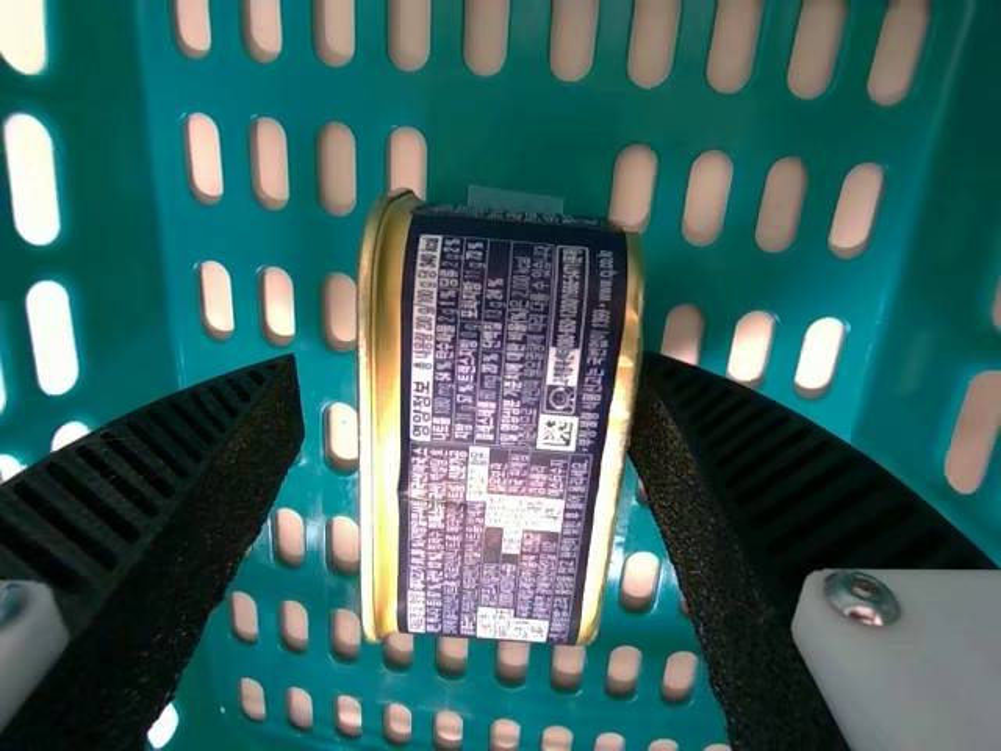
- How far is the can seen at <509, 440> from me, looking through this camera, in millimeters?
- In camera coordinates, the can seen at <509, 440> has a depth of 118 mm.
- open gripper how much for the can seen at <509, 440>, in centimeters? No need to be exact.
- The can seen at <509, 440> has a width of 5 cm.
